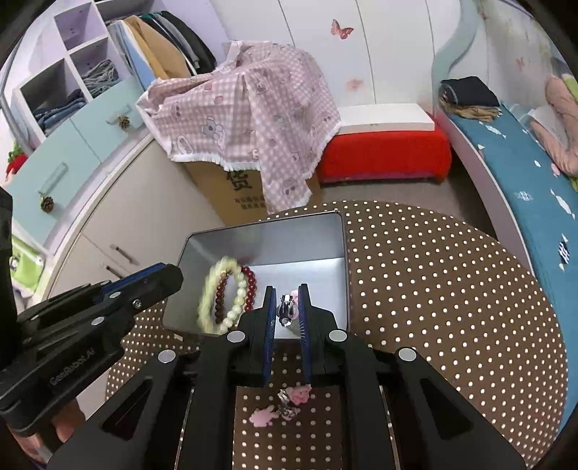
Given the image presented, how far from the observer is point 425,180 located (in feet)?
3.655

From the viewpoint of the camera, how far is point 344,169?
3.767 ft

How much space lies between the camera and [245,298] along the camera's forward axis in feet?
0.695

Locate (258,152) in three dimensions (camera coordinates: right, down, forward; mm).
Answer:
(-78, -260, 617)

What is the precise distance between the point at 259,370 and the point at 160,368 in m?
0.034

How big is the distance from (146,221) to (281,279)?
2.312ft

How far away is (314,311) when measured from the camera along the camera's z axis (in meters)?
0.097

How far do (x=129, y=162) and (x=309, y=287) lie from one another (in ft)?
2.557

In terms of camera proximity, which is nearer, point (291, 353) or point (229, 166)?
point (291, 353)

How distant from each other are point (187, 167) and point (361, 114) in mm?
936

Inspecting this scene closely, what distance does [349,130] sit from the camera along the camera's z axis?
3.289 ft

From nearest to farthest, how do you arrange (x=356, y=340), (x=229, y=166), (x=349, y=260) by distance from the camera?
(x=356, y=340) → (x=349, y=260) → (x=229, y=166)

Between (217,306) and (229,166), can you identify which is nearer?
(217,306)

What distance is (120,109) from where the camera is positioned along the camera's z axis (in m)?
0.593

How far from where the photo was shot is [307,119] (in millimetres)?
842

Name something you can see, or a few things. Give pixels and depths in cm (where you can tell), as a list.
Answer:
- silver clip earring (285,310): 12.3 cm
- metal tin (336,239): 18.8 cm
- dark red bracelet (249,286)
- dotted table (452,289): 15.6 cm
- pale bead bracelet (220,293)

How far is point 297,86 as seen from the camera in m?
0.750

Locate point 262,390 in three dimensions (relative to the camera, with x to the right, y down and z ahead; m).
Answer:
(-0.019, 0.127, 0.160)
